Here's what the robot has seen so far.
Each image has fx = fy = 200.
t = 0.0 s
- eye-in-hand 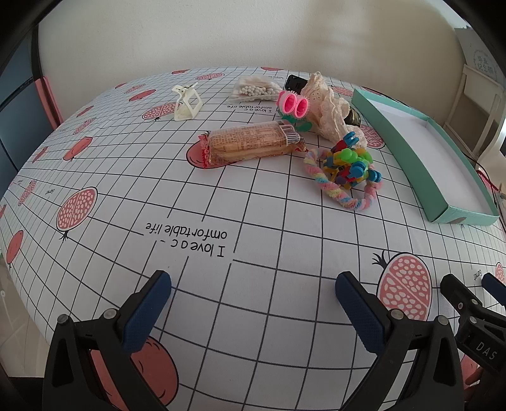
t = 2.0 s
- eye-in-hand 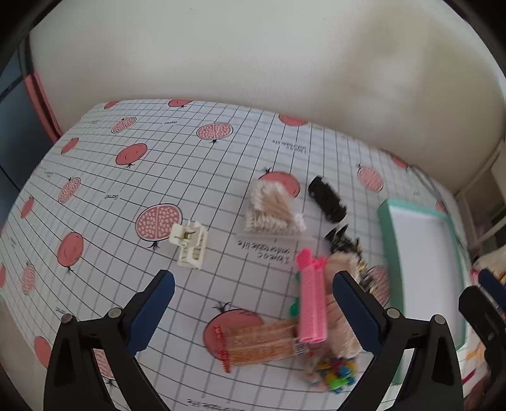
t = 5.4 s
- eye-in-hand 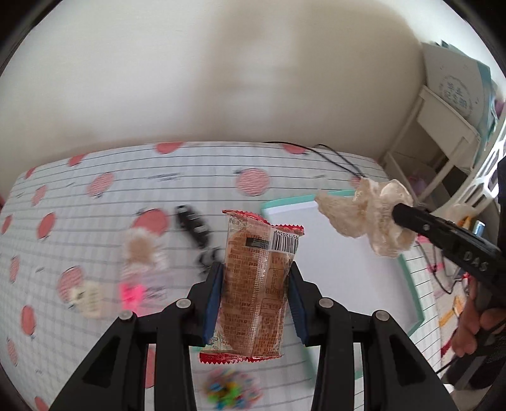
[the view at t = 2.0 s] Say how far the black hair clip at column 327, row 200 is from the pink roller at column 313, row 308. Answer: 6.2 in.
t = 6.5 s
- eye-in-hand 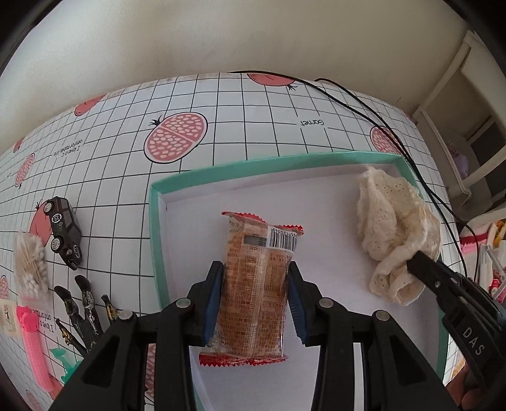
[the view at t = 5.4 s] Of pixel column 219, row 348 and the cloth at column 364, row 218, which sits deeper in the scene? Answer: The cloth at column 364, row 218.
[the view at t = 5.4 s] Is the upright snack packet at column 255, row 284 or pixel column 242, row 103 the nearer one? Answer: The upright snack packet at column 255, row 284.
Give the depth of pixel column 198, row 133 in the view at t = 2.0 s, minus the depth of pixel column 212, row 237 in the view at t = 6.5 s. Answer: 8.6 in.
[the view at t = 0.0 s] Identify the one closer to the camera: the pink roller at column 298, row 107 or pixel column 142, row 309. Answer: Pixel column 142, row 309.
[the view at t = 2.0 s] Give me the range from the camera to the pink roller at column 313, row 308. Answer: 6.5 in.
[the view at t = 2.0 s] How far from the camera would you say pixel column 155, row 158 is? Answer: 12.4 in.
